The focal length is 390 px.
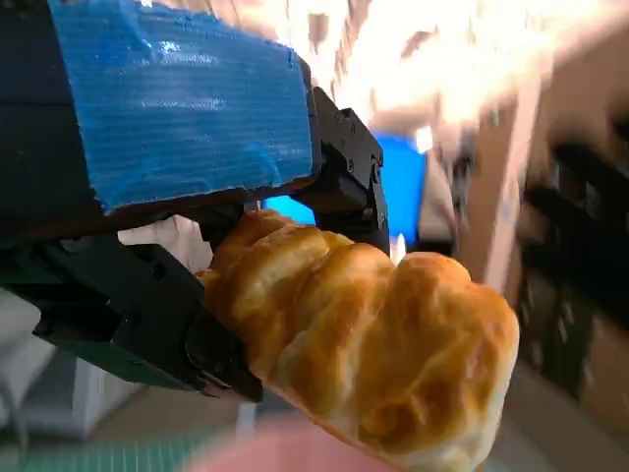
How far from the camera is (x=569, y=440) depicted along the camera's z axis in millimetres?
1937

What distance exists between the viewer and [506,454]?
1727mm

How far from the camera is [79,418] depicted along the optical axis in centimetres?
137.2

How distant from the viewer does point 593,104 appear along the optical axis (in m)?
2.536

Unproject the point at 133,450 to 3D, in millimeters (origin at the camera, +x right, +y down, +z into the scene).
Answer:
(-158, 186, 335)

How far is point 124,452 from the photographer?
13.00 inches

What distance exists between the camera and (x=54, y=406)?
1344 millimetres

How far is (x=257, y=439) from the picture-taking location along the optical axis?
0.230 meters

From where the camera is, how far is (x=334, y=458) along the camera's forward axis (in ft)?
0.821

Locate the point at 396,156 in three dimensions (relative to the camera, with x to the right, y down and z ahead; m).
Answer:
(0.310, -0.304, 1.435)

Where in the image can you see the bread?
[363, 345]
